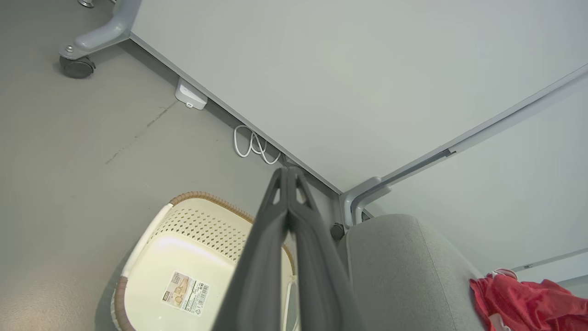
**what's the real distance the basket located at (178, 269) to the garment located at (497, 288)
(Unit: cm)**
69.9 centimetres.

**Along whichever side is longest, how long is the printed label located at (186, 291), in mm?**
81 millimetres.

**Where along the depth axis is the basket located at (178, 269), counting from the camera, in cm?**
44.5 centimetres.

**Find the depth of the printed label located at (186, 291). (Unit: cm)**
43.3 centimetres.

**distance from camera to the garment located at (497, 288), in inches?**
18.9 inches.

